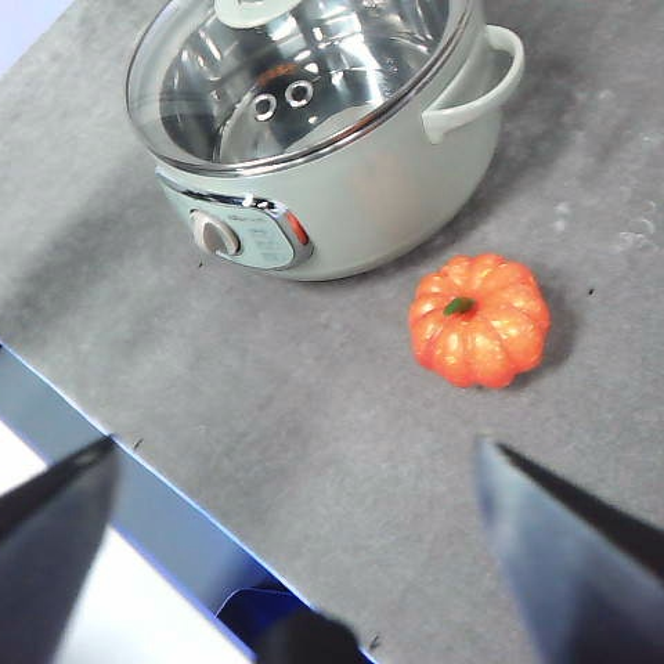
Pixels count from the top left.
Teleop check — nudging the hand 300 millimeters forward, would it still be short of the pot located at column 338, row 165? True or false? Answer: false
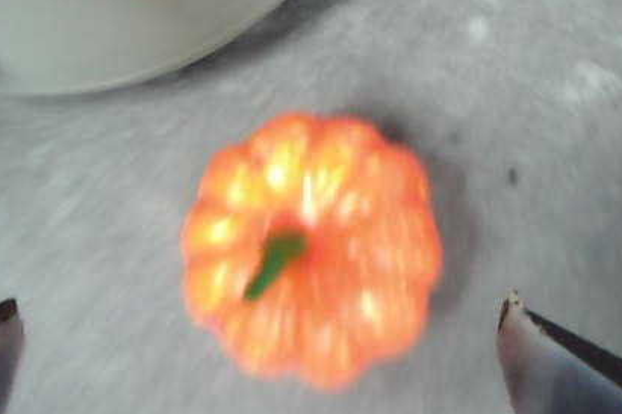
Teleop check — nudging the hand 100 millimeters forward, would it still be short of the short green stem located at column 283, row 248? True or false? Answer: false
